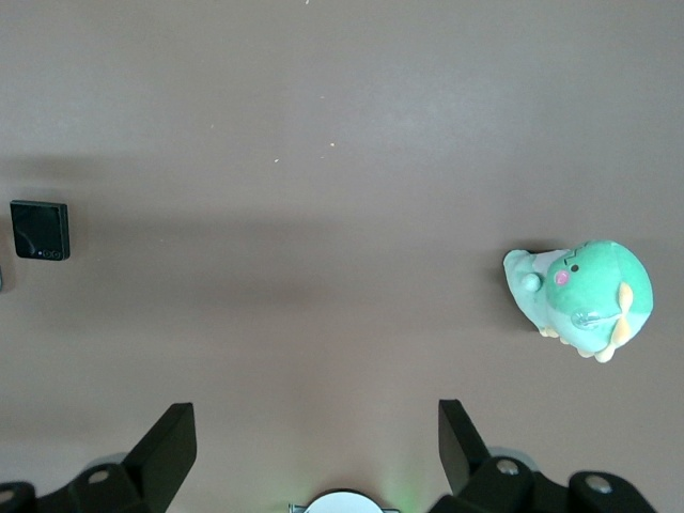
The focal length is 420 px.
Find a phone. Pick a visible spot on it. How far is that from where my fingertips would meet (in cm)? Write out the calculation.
Where the fingertips would meet: pixel (317, 408), depth: about 16.4 cm
Phone: pixel (40, 229), depth: about 58.9 cm
Ahead = object depth - fingertip depth = 58.9 - 16.4 = 42.5 cm
Right of the fingertips: about -42.8 cm
Down from the fingertips: about -10.1 cm
Total distance = sqrt(ahead^2 + right^2 + down^2) = sqrt(42.5^2 + (-42.8)^2 + (-10.1)^2) = 61.2 cm
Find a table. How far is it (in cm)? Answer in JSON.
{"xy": [317, 420], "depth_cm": 66.5}
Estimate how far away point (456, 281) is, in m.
0.603
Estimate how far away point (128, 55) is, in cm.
54.5
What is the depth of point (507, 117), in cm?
54.8
